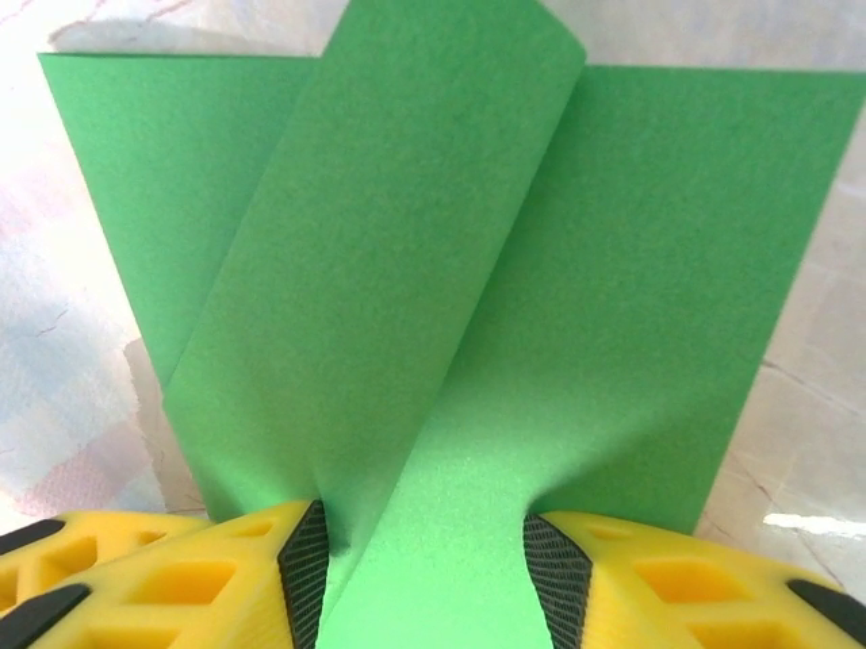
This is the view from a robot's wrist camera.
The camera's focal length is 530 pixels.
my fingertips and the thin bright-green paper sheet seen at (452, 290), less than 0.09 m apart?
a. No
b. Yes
b
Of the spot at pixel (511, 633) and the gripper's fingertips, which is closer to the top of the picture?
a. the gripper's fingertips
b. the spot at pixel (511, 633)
a
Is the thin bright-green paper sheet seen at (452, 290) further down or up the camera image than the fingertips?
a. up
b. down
a
